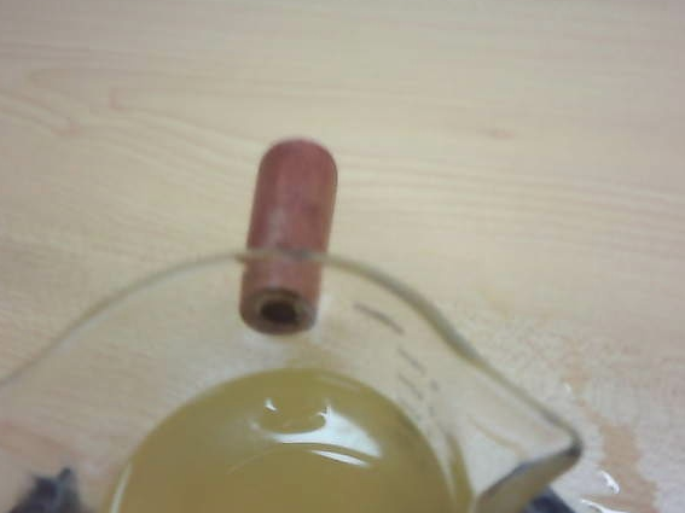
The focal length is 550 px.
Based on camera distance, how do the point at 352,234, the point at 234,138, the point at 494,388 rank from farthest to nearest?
1. the point at 234,138
2. the point at 352,234
3. the point at 494,388

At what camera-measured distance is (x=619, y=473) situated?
0.110 metres

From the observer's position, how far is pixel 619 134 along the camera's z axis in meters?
0.198

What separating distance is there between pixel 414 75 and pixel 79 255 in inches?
6.07

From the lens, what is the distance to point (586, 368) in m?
0.128

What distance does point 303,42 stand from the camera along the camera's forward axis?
27.1cm

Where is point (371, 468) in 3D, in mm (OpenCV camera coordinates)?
(6, 43, 111)

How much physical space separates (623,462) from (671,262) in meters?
0.066

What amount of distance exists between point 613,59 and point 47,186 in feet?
0.768

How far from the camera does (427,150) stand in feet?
0.650

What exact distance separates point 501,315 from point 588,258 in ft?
0.112

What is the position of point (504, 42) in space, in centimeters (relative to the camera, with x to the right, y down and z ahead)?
(7.6, -10.0, 25.9)

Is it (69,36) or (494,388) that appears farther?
(69,36)

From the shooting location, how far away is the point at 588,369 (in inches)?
5.04

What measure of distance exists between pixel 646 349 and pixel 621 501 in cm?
4.0

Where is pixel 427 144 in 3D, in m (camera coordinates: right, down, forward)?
(0.031, -0.041, 0.201)

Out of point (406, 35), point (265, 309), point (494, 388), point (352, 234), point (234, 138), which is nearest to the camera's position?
point (265, 309)

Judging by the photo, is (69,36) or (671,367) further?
(69,36)

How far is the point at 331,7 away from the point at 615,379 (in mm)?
251

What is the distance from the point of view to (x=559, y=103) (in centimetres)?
21.6

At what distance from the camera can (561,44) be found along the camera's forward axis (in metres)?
0.254

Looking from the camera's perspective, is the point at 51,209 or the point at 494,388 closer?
the point at 494,388

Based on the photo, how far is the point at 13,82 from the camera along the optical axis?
25.6cm
